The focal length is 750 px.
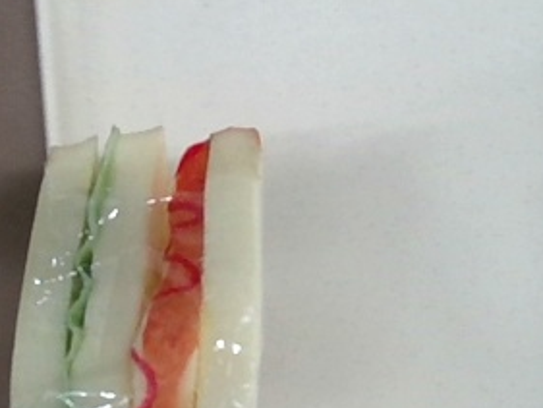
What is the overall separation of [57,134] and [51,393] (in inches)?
5.22

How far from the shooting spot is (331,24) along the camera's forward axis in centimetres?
23.5

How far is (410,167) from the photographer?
0.243 m

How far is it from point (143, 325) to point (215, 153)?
3.5cm

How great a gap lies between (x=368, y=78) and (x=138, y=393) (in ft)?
0.493

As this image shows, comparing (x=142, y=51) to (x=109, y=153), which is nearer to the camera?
(x=109, y=153)

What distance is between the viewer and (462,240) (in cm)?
24.7

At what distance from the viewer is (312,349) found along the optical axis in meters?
0.249

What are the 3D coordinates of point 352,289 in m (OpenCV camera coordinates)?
(0.026, 0.028, 0.247)

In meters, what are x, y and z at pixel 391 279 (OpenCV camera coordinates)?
(0.039, 0.025, 0.247)

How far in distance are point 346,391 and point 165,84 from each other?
117mm

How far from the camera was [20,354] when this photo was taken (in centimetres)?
12.0

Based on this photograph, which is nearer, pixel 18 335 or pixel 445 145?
pixel 18 335

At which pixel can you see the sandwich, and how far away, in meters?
(132, 385), 0.115 meters

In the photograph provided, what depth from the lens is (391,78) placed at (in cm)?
23.9

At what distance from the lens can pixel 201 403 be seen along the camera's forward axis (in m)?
0.115

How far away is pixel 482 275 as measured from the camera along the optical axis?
0.817 feet
